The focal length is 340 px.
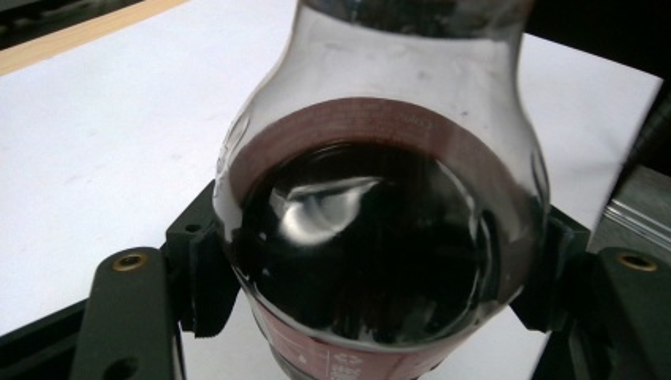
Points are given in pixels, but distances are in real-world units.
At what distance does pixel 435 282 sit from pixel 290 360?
0.04 meters

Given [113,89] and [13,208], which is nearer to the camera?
[13,208]

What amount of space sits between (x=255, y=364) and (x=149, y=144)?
19.7cm

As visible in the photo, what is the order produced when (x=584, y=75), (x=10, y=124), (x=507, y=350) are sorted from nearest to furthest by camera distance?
(x=507, y=350) < (x=10, y=124) < (x=584, y=75)

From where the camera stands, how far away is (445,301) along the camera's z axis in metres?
0.07

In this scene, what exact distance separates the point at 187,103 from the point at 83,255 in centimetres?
15.7

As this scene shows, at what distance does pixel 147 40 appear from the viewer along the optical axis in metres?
0.38

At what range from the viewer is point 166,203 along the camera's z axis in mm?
247

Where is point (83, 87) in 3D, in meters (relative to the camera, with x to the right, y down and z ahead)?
(-0.241, -0.098, 0.325)

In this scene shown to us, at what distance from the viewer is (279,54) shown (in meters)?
0.37

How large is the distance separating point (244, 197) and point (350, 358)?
0.04 m

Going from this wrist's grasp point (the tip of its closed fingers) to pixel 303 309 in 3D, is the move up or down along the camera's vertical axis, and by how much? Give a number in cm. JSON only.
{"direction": "down", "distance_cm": 2.1}

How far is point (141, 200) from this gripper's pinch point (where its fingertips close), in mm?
203

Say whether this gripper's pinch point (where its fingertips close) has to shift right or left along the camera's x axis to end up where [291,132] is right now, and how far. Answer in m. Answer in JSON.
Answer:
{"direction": "left", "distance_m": 0.019}

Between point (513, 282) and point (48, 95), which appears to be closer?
point (513, 282)

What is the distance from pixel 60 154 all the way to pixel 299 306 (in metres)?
0.30

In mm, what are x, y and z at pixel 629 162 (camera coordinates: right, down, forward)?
(245, -23, 284)

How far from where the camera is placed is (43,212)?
0.24 m

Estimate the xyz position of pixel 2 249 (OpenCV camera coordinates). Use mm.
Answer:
(-215, 38, 220)

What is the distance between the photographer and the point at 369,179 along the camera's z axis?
0.219 feet

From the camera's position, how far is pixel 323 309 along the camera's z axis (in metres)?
0.07

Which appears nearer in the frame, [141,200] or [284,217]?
[284,217]

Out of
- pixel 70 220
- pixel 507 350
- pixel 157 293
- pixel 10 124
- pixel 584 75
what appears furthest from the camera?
pixel 584 75

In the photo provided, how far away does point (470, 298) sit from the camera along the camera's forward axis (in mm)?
67

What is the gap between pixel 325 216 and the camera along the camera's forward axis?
6.7 cm

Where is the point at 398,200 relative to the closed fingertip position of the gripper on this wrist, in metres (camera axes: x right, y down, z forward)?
(0.002, 0.000, -0.046)
